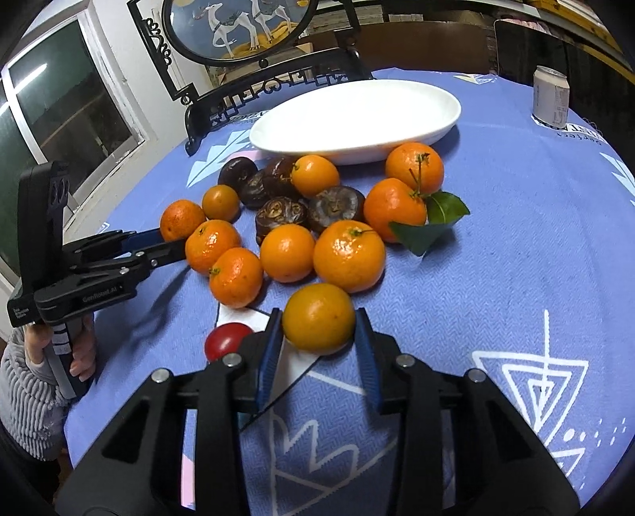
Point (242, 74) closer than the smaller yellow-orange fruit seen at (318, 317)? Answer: no
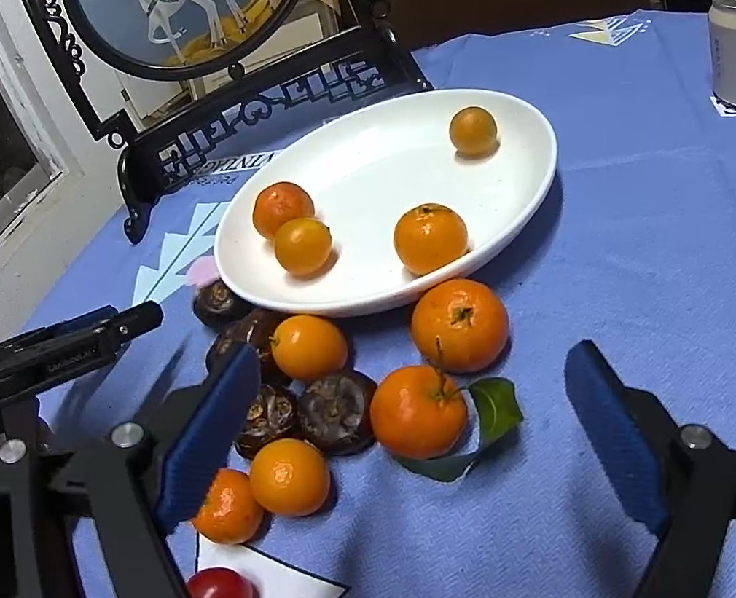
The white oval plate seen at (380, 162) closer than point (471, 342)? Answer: no
